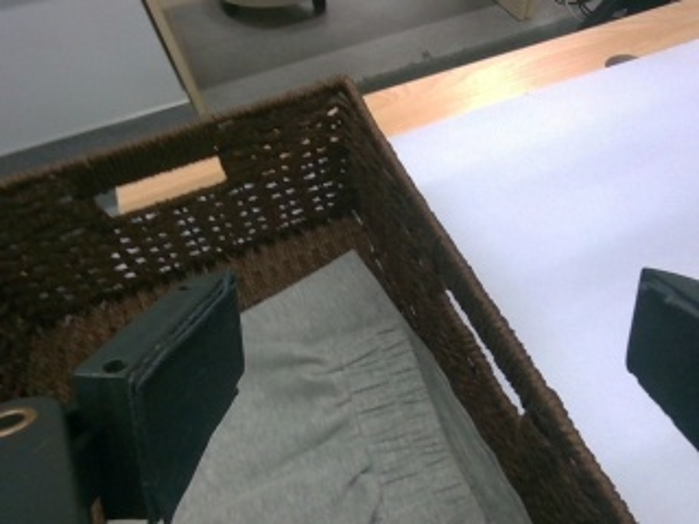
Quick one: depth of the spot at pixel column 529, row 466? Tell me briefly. Roughly 20.5 centimetres from the viewpoint.
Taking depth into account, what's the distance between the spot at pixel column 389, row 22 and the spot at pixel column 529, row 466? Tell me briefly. Approximately 182.6 centimetres.
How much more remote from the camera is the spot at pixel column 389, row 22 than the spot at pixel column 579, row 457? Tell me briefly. 158.8 centimetres more distance.
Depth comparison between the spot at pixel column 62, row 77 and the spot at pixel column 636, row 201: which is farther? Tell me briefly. Looks like the spot at pixel column 62, row 77.
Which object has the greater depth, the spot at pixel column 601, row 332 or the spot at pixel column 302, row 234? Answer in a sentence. That would be the spot at pixel column 302, row 234.
